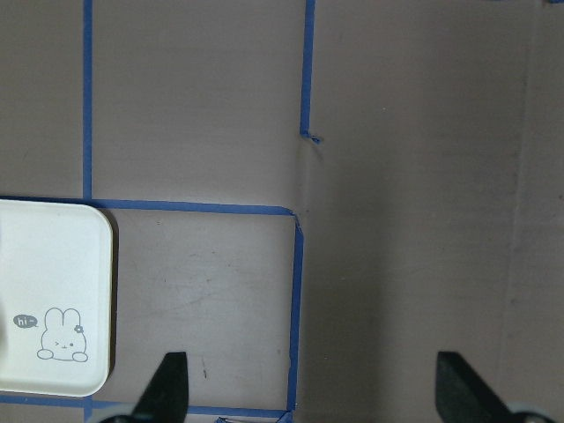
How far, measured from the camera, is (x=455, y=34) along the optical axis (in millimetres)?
439

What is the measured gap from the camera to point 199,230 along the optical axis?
46.3 centimetres

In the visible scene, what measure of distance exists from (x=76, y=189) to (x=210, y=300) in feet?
0.643

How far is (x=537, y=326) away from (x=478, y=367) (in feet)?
0.267

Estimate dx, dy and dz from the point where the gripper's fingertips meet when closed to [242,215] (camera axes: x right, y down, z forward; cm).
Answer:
(-5.9, -5.5, 30.0)

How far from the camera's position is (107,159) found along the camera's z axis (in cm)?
45.7

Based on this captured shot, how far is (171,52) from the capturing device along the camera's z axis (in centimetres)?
44.5

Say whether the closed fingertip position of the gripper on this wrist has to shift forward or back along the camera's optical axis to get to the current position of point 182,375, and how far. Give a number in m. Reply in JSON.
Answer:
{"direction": "back", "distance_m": 0.022}

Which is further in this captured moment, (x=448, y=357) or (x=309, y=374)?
(x=309, y=374)

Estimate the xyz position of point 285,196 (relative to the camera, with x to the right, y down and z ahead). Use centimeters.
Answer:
(0.1, -1.8, 45.8)

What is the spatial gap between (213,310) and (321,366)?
0.461 ft

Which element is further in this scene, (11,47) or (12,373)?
(12,373)

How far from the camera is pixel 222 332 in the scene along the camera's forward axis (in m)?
0.473

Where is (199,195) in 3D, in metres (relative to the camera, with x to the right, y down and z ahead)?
(-0.095, -0.020, 0.459)

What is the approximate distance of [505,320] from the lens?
46.6 centimetres

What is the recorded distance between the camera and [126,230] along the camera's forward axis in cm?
46.4

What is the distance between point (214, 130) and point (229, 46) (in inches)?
3.63

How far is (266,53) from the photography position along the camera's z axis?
17.47 inches

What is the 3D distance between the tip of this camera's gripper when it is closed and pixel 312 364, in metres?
0.337

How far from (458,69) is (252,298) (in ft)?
1.116

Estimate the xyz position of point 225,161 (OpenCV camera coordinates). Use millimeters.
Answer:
(-66, -57, 455)

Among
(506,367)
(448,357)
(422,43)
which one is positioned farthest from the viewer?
(506,367)

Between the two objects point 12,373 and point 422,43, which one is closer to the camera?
point 422,43

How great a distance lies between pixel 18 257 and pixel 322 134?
37.4 centimetres

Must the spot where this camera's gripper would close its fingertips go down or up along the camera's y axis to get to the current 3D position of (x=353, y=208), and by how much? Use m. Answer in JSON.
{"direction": "up", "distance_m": 0.063}

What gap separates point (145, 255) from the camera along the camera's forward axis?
1.531ft

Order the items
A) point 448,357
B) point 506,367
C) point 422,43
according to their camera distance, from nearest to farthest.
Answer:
point 448,357, point 422,43, point 506,367
